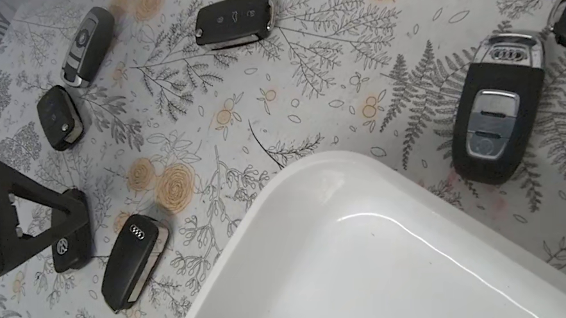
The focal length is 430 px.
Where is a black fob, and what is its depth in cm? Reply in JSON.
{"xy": [503, 83], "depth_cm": 23.2}
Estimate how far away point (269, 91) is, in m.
0.320
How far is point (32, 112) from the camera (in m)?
0.451
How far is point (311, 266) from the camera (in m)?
0.266
